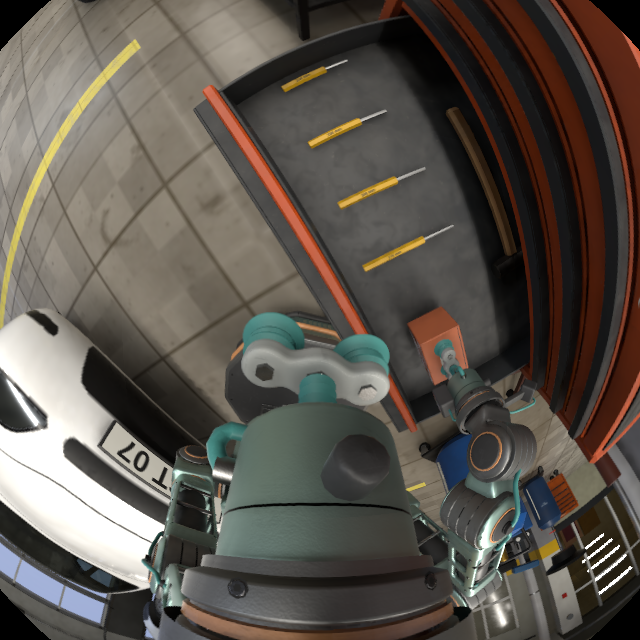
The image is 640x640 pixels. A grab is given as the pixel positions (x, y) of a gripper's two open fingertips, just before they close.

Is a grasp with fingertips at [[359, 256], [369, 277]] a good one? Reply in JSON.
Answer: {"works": false, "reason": "off_balance"}

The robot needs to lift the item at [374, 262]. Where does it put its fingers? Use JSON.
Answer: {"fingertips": [[406, 235], [414, 255]]}

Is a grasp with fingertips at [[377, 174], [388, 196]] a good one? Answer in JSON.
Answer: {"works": true}

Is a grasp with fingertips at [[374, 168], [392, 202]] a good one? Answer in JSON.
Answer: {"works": true}

